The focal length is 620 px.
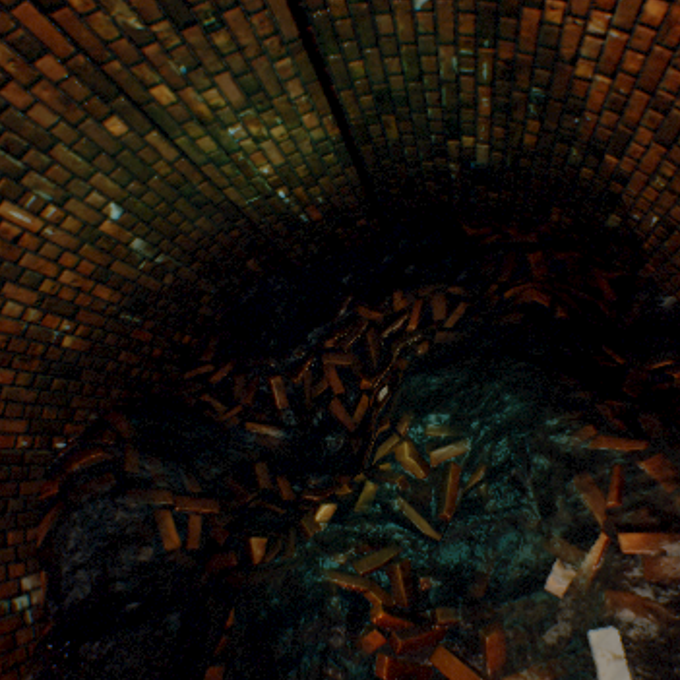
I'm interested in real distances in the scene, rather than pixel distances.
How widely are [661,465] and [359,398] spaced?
241 centimetres

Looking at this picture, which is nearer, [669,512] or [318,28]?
[669,512]

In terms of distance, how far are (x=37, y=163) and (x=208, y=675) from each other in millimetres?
2477

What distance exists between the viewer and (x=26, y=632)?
359 cm

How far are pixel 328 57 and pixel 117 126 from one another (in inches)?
42.8

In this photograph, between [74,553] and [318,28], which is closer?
[318,28]

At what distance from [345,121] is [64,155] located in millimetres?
1549

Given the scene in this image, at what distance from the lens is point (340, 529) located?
3351 mm

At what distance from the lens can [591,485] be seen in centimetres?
283

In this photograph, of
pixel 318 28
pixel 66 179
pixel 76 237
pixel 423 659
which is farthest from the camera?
pixel 76 237

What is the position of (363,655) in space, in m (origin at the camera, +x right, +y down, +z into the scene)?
(0.10, 1.35, 2.60)

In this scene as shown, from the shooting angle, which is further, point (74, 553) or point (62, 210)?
point (74, 553)

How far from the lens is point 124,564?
12.7 ft

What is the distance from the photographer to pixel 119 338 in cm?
437

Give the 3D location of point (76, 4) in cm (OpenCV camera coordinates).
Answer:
(-94, -120, 231)

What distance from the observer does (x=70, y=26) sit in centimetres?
239

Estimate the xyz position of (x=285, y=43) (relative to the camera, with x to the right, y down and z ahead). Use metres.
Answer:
(-0.23, -1.30, 2.79)

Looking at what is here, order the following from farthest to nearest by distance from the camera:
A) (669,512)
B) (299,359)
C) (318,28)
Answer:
(299,359)
(318,28)
(669,512)

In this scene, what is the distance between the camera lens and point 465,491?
3368mm

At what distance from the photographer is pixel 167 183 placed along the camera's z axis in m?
3.68

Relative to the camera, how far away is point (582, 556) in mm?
2784

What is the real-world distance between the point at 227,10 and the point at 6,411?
249 cm

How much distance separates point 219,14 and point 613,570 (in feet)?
8.83
